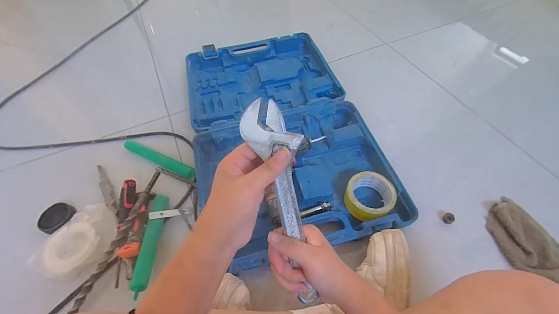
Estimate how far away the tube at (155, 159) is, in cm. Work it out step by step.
Opposite edges: (124, 143), (194, 175)
True size parallel to the image plane ≈ 20.3 cm
Size in the image = √((194 - 124)² + (175 - 143)²) = 77 px
Focal length ≈ 260 px
Distance from the camera = focal length · true size / size in the image = 260 · 20.3 / 77 = 68.5 cm
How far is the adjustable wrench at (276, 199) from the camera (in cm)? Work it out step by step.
Opposite edges: (249, 104), (318, 300)
True size parallel to the image plane ≈ 23.2 cm
Size in the image = √((318 - 249)² + (300 - 104)²) = 208 px
Distance from the camera = focal length · true size / size in the image = 260 · 23.2 / 208 = 29.0 cm
